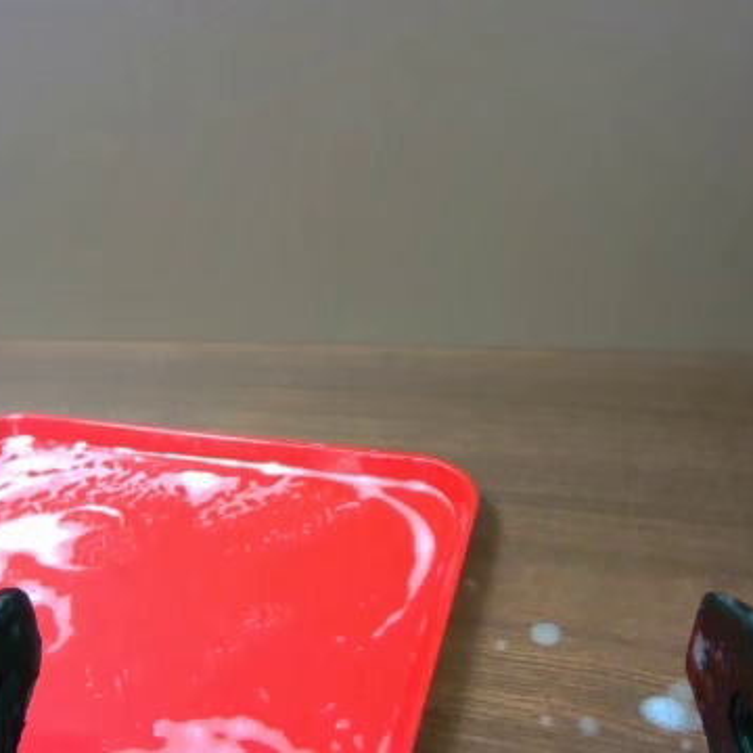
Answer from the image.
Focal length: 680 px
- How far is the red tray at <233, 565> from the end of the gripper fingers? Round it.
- 30 centimetres
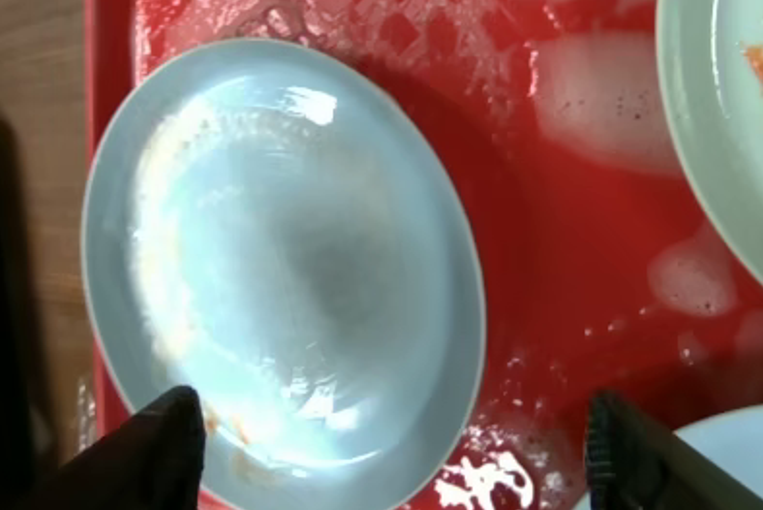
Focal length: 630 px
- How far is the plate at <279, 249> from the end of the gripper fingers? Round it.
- 16 centimetres
